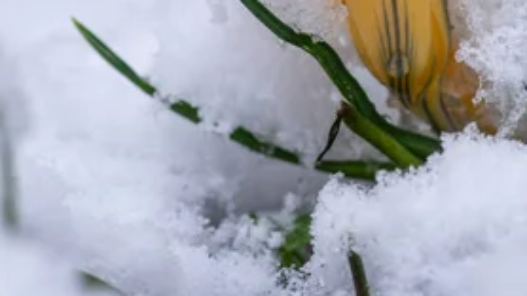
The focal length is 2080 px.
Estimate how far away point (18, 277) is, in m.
0.187
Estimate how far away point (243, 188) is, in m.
0.222
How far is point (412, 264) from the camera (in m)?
0.182
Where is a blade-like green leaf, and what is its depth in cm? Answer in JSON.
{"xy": [237, 133], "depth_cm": 21.0}
